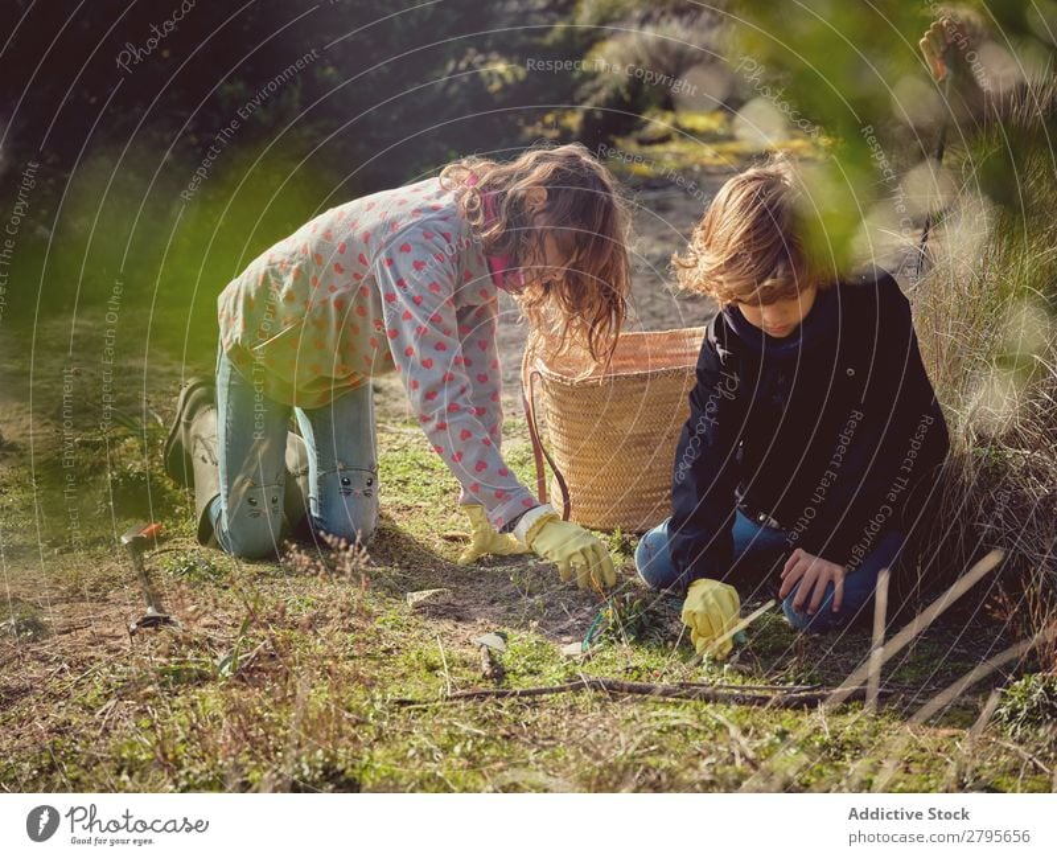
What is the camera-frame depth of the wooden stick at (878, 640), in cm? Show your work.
Edges: (883, 569), (871, 712)
Physical size parallel to the image plane ≈ 28.5 cm
Size in pixels = sqrt((883 - 871)^2 + (712 - 569)^2) = 144 px
Focal length ≈ 1100 px
Distance = focal length * physical size / size in pixels = 1100 * 28.5 / 144 = 217.7 cm
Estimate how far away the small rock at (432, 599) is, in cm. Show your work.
Edges: (406, 601), (452, 593)
Physical size parallel to the image plane ≈ 11.9 cm
Size in pixels = sqrt((452 - 406)^2 + (601 - 593)^2) = 47 px
Distance = focal length * physical size / size in pixels = 1100 * 11.9 / 47 = 278.5 cm
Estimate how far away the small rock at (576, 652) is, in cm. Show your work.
Edges: (559, 650), (593, 653)
Physical size parallel to the image plane ≈ 7.5 cm
Size in pixels = sqrt((593 - 559)^2 + (653 - 650)^2) = 34 px
Distance = focal length * physical size / size in pixels = 1100 * 7.5 / 34 = 242.6 cm
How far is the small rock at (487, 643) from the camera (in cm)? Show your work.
Edges: (472, 638), (506, 647)
Physical size parallel to the image plane ≈ 8.0 cm
Size in pixels = sqrt((506 - 472)^2 + (647 - 638)^2) = 35 px
Distance = focal length * physical size / size in pixels = 1100 * 8.0 / 35 = 251.4 cm
